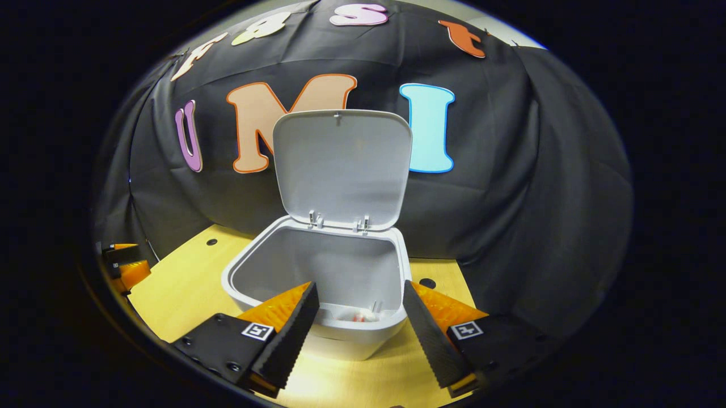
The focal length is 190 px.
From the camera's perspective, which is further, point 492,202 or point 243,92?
point 492,202

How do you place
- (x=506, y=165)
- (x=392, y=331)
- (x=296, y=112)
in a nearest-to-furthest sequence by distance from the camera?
(x=392, y=331)
(x=296, y=112)
(x=506, y=165)

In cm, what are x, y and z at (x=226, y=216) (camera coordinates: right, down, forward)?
(-53.3, 3.3, 56.2)

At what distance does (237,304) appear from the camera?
132 millimetres

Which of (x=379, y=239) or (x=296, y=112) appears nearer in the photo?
(x=296, y=112)

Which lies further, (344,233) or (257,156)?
(257,156)

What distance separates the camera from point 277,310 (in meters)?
0.090

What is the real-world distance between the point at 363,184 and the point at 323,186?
0.063m

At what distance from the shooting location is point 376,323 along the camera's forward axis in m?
0.129

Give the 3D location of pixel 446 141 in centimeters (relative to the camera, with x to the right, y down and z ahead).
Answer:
(23.5, -21.4, 43.8)

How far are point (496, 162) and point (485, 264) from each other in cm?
46.5

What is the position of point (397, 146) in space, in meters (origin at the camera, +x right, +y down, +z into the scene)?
(0.046, -0.093, 0.222)

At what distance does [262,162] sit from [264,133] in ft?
0.314

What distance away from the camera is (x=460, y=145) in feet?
1.429

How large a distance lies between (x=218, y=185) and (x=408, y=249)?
2.324 feet

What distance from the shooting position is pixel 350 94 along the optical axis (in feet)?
1.264

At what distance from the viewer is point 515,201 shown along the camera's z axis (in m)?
0.477

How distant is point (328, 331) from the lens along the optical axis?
126 mm

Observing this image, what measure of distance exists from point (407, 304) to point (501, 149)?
57.1cm

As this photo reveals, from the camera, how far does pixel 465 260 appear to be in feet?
1.942

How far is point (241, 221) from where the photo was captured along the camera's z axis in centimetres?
57.2

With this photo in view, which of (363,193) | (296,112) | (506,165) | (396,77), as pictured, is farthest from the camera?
(506,165)

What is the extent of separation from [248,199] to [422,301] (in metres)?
0.599
